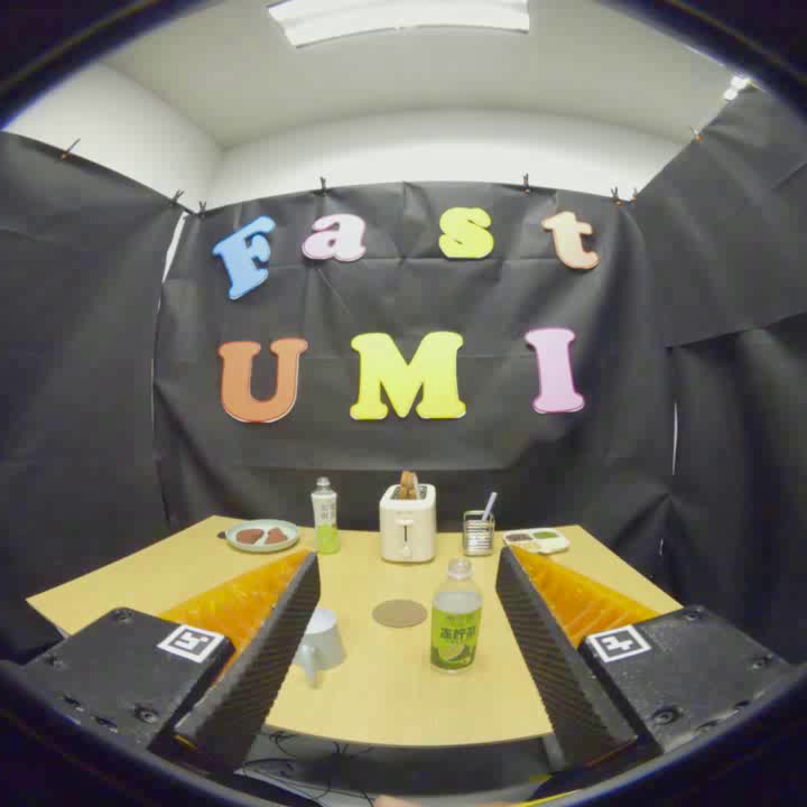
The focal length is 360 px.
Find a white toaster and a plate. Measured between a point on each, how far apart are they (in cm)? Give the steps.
White toaster: pixel (406, 521), depth: about 75.3 cm
Plate: pixel (262, 537), depth: about 83.5 cm
Offset in the image plane: about 39.3 cm
Depth offset = 83.5 - 75.3 = 8.2 cm
Straight-line distance = sqrt(offset in the image plane^2 + depth offset^2) = sqrt(39.3^2 + 8.2^2) = 40.1 cm
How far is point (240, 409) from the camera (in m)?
1.11
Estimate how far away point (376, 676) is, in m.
0.35
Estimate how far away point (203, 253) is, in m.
1.18
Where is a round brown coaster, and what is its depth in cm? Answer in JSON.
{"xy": [400, 613], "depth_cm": 53.5}
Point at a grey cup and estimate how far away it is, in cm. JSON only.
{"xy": [321, 646], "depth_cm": 36.2}
